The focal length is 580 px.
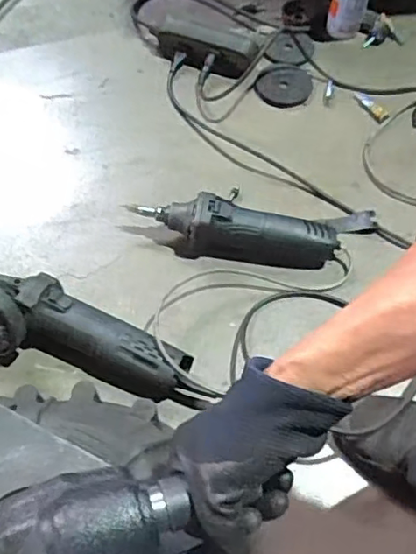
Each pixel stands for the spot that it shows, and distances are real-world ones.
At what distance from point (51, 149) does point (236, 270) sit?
360mm

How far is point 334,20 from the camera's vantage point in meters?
1.048

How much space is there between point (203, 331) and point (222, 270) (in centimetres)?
8.5

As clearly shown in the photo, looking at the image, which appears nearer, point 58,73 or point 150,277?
point 150,277

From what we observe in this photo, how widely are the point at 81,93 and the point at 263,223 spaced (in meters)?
0.412

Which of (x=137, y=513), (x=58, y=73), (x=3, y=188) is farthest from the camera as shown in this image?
(x=58, y=73)

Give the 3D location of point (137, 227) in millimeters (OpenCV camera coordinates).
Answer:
(-101, -71, 826)

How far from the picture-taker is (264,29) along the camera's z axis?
1.050 m

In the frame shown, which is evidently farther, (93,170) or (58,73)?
(58,73)

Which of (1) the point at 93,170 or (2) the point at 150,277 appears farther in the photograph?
(1) the point at 93,170

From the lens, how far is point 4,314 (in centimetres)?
65.6

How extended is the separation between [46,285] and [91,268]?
0.105m

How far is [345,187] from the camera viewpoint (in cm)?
86.9

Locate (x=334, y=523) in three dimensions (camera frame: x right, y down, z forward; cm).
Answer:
(13.8, 27.1, 62.9)

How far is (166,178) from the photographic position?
884 mm

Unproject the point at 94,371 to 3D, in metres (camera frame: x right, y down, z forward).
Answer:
(-0.142, 0.118, 0.716)

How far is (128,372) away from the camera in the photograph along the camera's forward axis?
68.7 centimetres

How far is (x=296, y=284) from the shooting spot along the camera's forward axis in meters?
0.787

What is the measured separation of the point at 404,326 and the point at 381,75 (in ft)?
2.549

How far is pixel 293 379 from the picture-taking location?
358mm

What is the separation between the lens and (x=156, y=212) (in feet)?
2.618

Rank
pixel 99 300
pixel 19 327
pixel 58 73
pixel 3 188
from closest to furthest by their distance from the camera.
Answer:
pixel 19 327 < pixel 99 300 < pixel 3 188 < pixel 58 73

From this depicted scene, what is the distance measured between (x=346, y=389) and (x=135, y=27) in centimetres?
87.0
